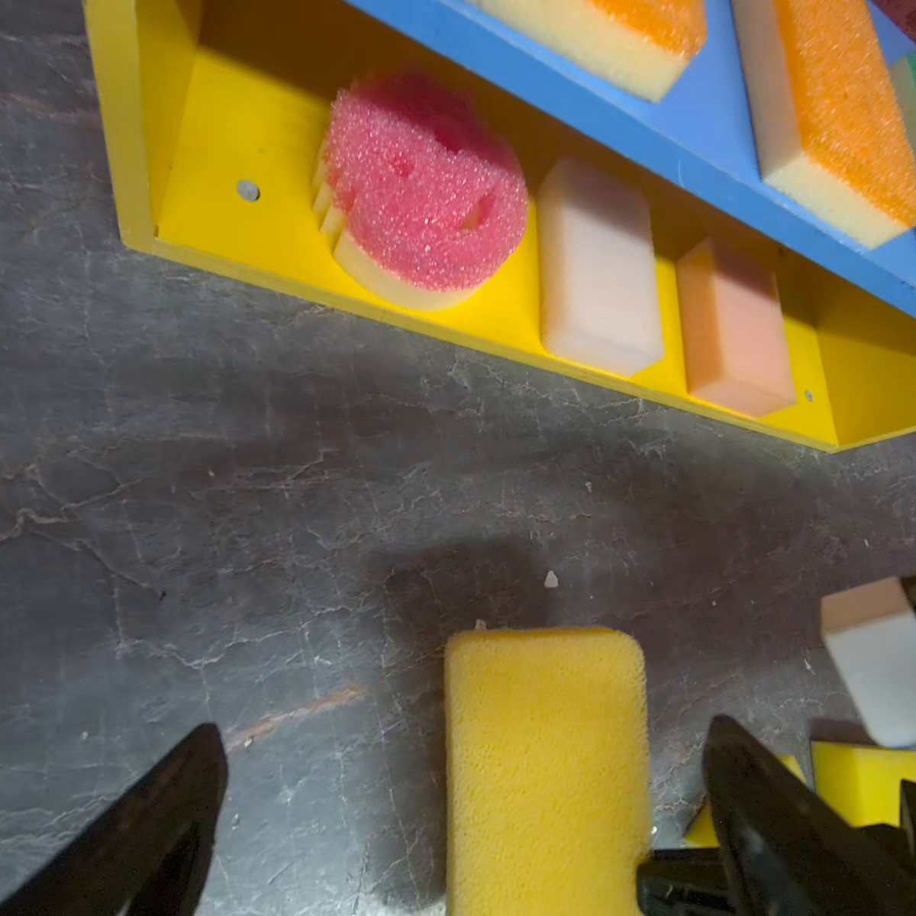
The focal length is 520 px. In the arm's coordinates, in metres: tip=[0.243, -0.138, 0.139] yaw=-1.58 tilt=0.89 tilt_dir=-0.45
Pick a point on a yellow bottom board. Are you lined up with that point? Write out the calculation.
Yellow bottom board: at (228, 159)
Going straight down, the gripper lands at: (305, 691)
Gap right in the image ≈ -0.055 m
Gap up in the image ≈ 0.213 m
Image right, in the arm's axes = (cos(yaw), sin(yaw)) = (cos(-1.58), sin(-1.58)) = (-0.009, -1.000)
Image up, in the arm's axes = (-sin(yaw), cos(yaw)) = (1.000, -0.009)
Move = gap right · image right + gap up · image up = -0.055 · (-0.009, -1.000) + 0.213 · (1.000, -0.009) = (0.213, 0.053) m
Goal = tip + move = (0.243, -0.138) + (0.213, 0.053) = (0.456, -0.085) m
Length of the move = √(0.213² + 0.053²) = 0.219 m
Lined up (within 0.02 m)? 0.219 ≥ 0.02, so no
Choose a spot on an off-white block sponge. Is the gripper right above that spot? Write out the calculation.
Off-white block sponge: at (601, 269)
Going straight down, the gripper lands at: (305, 691)
Gap right in the image ≈ 0.138 m
Gap up in the image ≈ 0.204 m
Image right, in the arm's axes = (cos(yaw), sin(yaw)) = (cos(-1.58), sin(-1.58)) = (-0.009, -1.000)
Image up, in the arm's axes = (-sin(yaw), cos(yaw)) = (1.000, -0.009)
Move = gap right · image right + gap up · image up = 0.138 · (-0.009, -1.000) + 0.204 · (1.000, -0.009) = (0.203, -0.140) m
Goal = tip + move = (0.243, -0.138) + (0.203, -0.140) = (0.446, -0.278) m
Length of the move = √(0.203² + (-0.140)²) = 0.247 m
Lined up (within 0.02 m)? 0.247 ≥ 0.02, so no
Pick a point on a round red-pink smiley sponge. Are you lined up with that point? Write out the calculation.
Round red-pink smiley sponge: at (423, 182)
Going straight down, the gripper lands at: (305, 691)
Gap right in the image ≈ 0.024 m
Gap up in the image ≈ 0.202 m
Image right, in the arm's axes = (cos(yaw), sin(yaw)) = (cos(-1.58), sin(-1.58)) = (-0.009, -1.000)
Image up, in the arm's axes = (-sin(yaw), cos(yaw)) = (1.000, -0.009)
Move = gap right · image right + gap up · image up = 0.024 · (-0.009, -1.000) + 0.202 · (1.000, -0.009) = (0.202, -0.026) m
Goal = tip + move = (0.243, -0.138) + (0.202, -0.026) = (0.445, -0.164) m
Length of the move = √(0.202² + (-0.026)²) = 0.204 m
Lined up (within 0.02 m)? 0.204 ≥ 0.02, so no
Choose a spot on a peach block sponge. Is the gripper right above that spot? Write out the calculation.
Peach block sponge: at (736, 333)
Going straight down, the gripper lands at: (305, 691)
Gap right in the image ≈ 0.249 m
Gap up in the image ≈ 0.193 m
Image right, in the arm's axes = (cos(yaw), sin(yaw)) = (cos(-1.58), sin(-1.58)) = (-0.009, -1.000)
Image up, in the arm's axes = (-sin(yaw), cos(yaw)) = (1.000, -0.009)
Move = gap right · image right + gap up · image up = 0.249 · (-0.009, -1.000) + 0.193 · (1.000, -0.009) = (0.191, -0.251) m
Goal = tip + move = (0.243, -0.138) + (0.191, -0.251) = (0.434, -0.389) m
Length of the move = √(0.191² + (-0.251)²) = 0.315 m
Lined up (within 0.02 m)? 0.315 ≥ 0.02, so no
